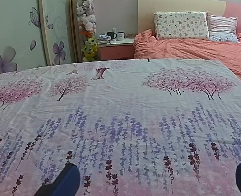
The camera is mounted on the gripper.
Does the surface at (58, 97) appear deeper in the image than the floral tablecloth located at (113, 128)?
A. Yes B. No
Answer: A. Yes
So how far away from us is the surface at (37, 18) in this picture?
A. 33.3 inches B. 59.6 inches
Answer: B. 59.6 inches
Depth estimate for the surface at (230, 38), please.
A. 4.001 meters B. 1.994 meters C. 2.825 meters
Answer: B. 1.994 meters
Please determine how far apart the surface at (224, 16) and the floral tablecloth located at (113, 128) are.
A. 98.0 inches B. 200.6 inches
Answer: A. 98.0 inches
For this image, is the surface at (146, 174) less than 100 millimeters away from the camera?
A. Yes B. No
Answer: B. No
